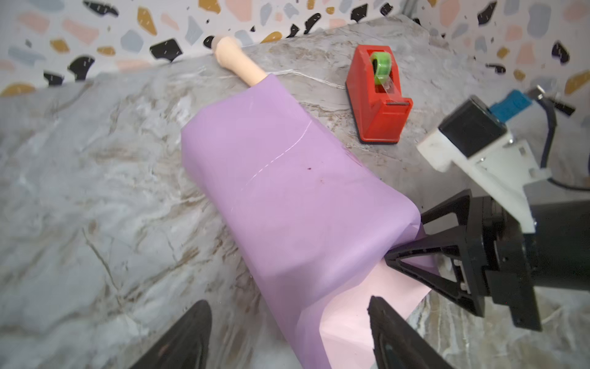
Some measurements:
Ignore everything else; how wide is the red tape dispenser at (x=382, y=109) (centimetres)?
I'd estimate 8.2 centimetres.

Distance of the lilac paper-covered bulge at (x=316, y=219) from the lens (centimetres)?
Roughly 16.3 centimetres.

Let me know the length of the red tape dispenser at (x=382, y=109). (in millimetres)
Probably 159 millimetres.

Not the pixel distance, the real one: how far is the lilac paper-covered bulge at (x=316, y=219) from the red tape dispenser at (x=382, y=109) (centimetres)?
roughly 20.1 centimetres

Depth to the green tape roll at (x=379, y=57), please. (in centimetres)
I'd say 30.8 centimetres.

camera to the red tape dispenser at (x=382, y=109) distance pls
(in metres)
About 0.279 metres from the camera.

